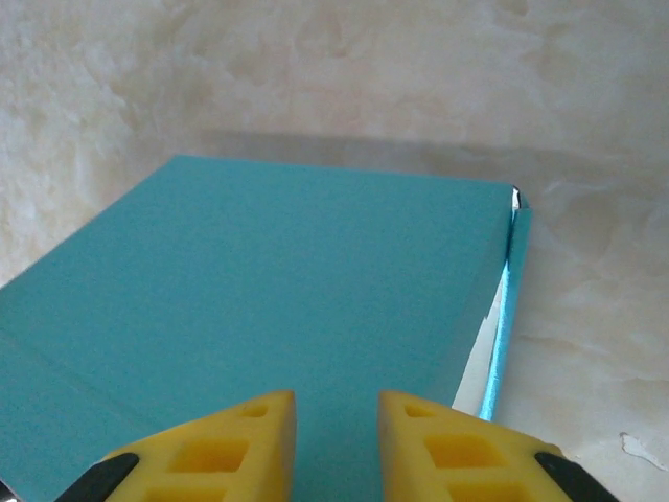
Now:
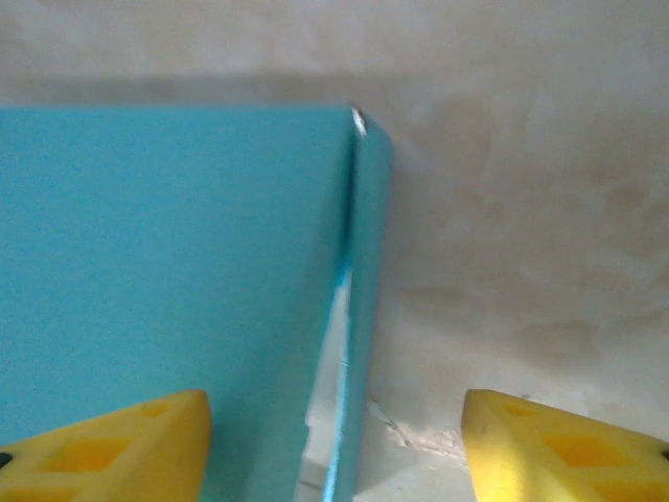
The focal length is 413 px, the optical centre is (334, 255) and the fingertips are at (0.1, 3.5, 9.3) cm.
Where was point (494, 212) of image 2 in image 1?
[610, 289]
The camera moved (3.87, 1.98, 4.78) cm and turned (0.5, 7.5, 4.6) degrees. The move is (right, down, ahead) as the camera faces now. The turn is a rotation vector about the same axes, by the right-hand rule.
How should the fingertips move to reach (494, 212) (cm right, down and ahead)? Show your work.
In image 1: (610, 289)
Lens distortion: small
Corrected for the turn = (610, 289) rotated by (-0.5, -7.5, -4.6) degrees = (540, 271)
Shift in y = 271 - 212 = 59 px
Pixels from centre = 271 - 255 = 16 px
Depth = (focal length * move down - pixels from centre * move ahead) / shift = (413 * 1.98 - 16 * 4.78) / 59 = (817.74 - 76.48) / 59 = 741.26 / 59 = 12.6 cm
Right of the camera = (x - centre x) * depth / focal length = (494 - 334) * 12.6 / 413 = 4.9 cm
Down from the camera = (y - centre y) * depth / focal length = (212 - 255) * 12.6 / 413 = -1.3 cm
From the fingertips = (right, down, depth) - fingertips = (4.9, -1.3, 12.6) - (0.1, 3.5, 9.3) = (4.8, -4.8, 3.3) cm
Between the fingers? no
